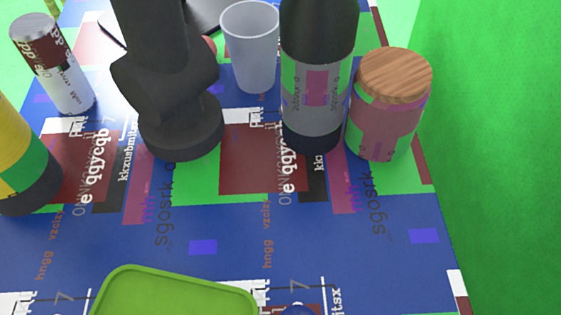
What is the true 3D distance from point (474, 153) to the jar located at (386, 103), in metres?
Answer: 0.644
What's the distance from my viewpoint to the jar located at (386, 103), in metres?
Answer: 0.429
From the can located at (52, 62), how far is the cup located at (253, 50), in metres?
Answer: 0.239
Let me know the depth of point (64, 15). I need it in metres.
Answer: 0.699
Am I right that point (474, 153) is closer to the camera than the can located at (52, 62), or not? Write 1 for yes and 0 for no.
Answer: 0
